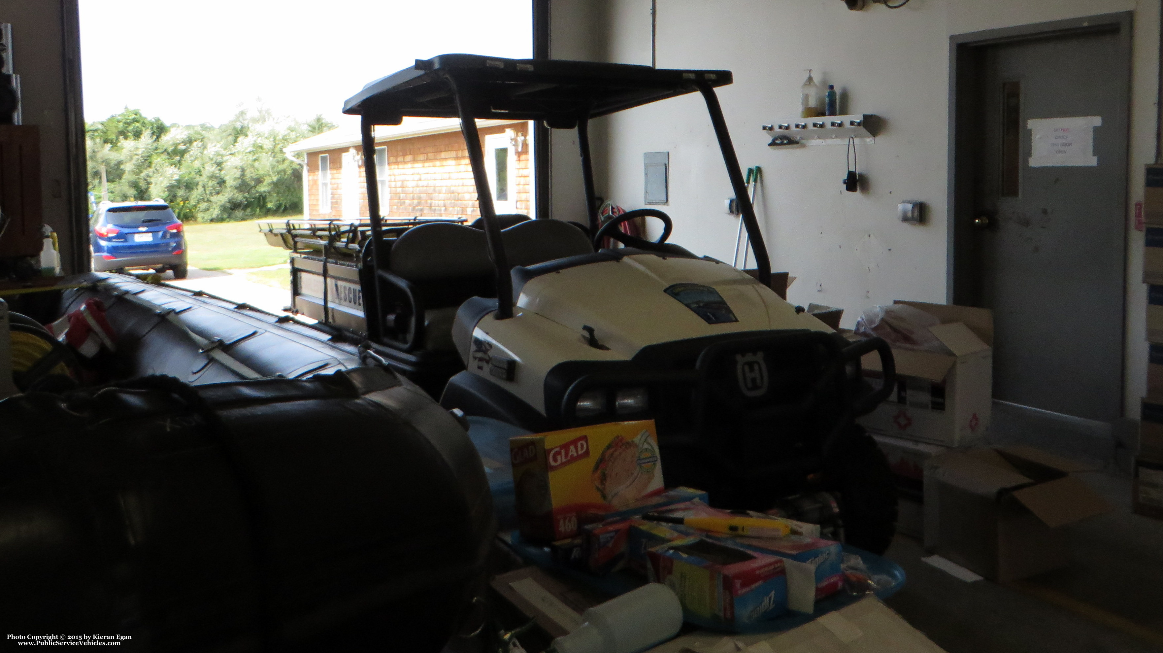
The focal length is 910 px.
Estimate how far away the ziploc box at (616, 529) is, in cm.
170.5
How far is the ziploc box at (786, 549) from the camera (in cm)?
157.7
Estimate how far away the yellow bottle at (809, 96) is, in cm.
591.8
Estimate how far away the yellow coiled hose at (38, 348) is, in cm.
275.6
